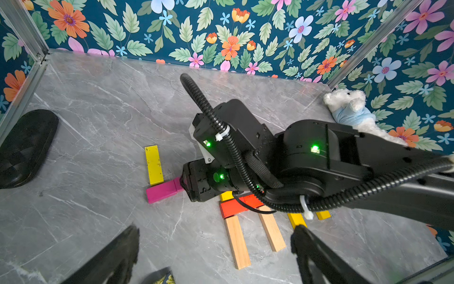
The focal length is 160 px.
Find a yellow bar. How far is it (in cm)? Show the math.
Location: (152, 154)
Edge pixels: (151, 146), (157, 184)
Size in the image = sqrt((157 - 151)^2 + (184 - 146)^2) = 38 px
Real size ≈ 8.9 cm
Distance = focal length * real size / size in the image = 160 * 8.9 / 38 = 37.5 cm
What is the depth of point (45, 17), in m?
0.429
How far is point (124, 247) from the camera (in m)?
0.072
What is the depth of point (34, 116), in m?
0.334
